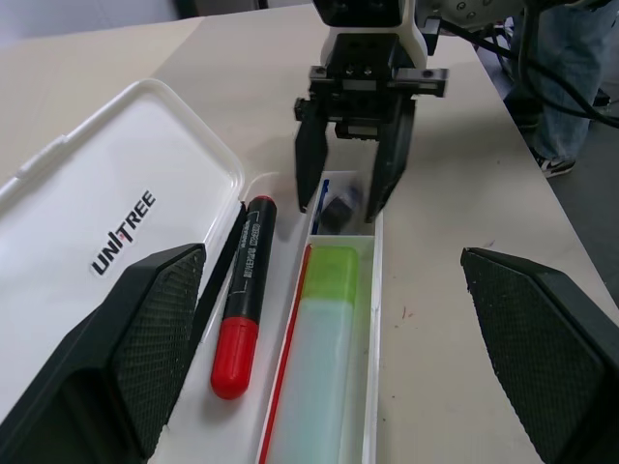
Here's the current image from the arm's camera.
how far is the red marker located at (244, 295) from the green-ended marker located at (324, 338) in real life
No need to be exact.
The direct distance between the green-ended marker located at (324, 338) and the red marker located at (244, 295) works out to 41 mm.
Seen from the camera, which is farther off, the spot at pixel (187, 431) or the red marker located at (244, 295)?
Ranking the spot at pixel (187, 431) and the red marker located at (244, 295) by depth, the farther comes out as the red marker located at (244, 295).
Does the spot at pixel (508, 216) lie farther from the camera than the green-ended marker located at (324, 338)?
yes
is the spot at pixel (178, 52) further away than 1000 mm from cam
no
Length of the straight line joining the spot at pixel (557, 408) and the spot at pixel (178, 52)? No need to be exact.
distance from the spot at pixel (557, 408) to the spot at pixel (178, 52) is roughly 554 mm
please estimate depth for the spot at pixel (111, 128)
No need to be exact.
From the viewpoint of this photo, the spot at pixel (111, 128) is 185 mm away.
